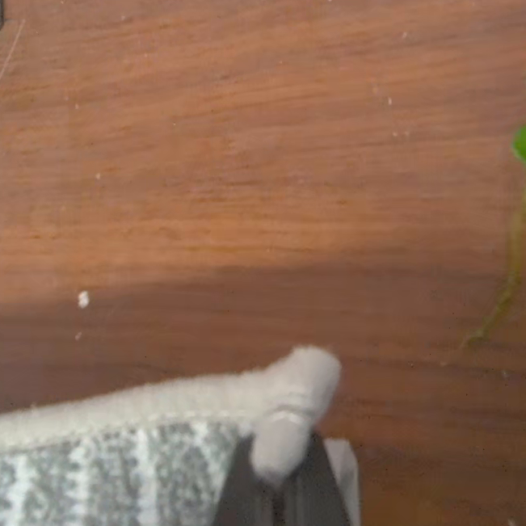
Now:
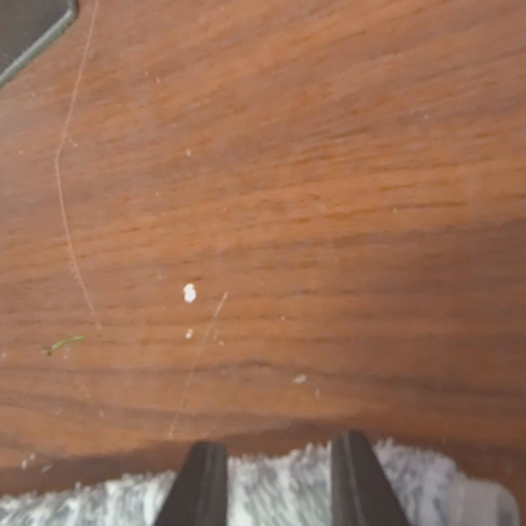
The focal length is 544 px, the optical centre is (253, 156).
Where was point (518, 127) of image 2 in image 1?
[364, 200]
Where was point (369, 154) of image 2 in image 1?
[254, 203]
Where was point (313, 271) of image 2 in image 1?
[196, 291]
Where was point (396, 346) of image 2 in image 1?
[254, 357]
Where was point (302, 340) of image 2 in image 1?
[180, 348]
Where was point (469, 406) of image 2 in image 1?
hidden
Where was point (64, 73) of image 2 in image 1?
out of view
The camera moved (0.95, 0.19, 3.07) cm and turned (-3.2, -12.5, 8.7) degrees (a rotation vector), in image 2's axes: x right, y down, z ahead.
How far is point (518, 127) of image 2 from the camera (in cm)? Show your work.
In image 1: (364, 200)
Lens distortion: small
With the camera's turn undone = (364, 200) rotated by (3.2, 12.5, -8.7) degrees = (498, 144)
Shift in x = 498 - 518 = -20 px
Pixels from centre = 498 - 253 = 245 px
Depth = (focal length * move right - pixels from centre * move ahead) / shift = (544 * 0.95 - 245 * 3.07) / (-20) = (516.8 - 752.15) / (-20) = -235.35 / (-20) = 11.8 cm
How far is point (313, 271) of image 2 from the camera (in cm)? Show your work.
In image 1: (196, 291)
Lens distortion: small, but non-square pixels can throw off triangulation
Estimated depth ≈ 14.2 cm
